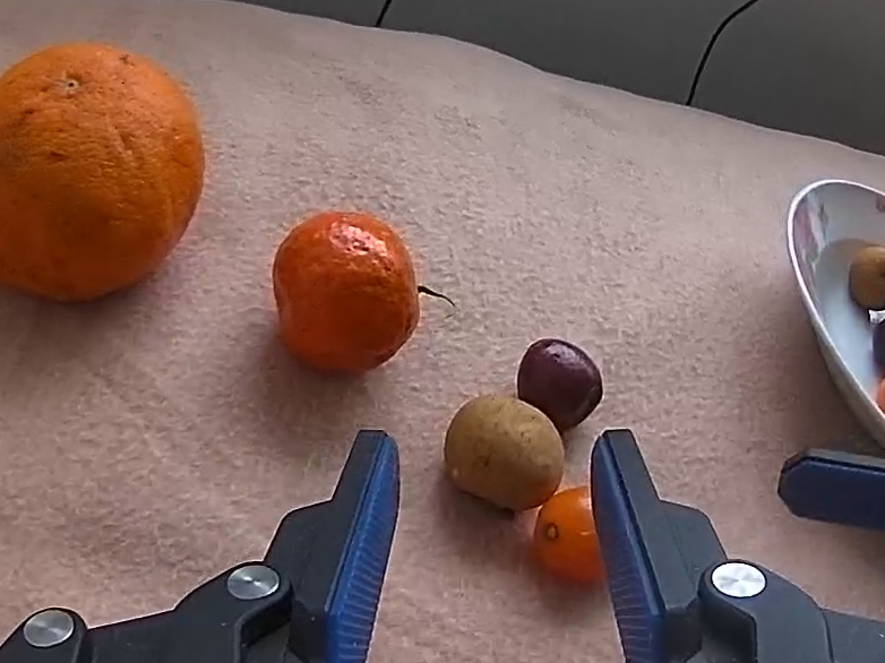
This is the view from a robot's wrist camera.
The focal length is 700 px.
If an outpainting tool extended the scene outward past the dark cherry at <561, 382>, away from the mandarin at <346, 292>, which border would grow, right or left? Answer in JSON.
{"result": "right"}
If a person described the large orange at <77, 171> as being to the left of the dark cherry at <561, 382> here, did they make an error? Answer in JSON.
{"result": "no"}
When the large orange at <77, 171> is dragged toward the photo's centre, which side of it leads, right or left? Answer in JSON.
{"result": "right"}
